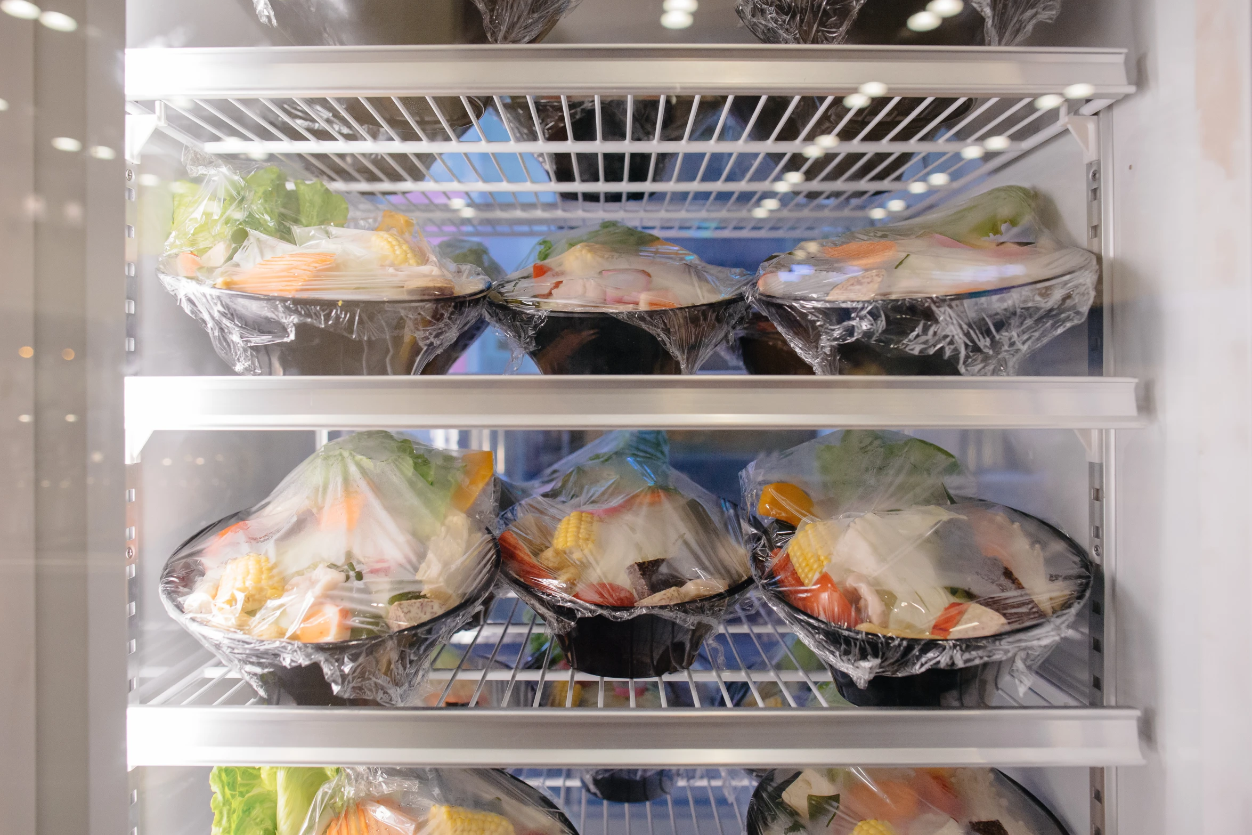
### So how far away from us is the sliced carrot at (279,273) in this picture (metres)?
About 0.477 metres

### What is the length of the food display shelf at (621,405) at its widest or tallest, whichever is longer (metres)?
About 0.571 metres

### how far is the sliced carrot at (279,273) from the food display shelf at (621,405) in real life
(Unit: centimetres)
About 21.9 centimetres

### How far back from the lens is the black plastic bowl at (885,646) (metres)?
About 0.441 metres

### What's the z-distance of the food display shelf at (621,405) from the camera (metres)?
About 0.456 metres

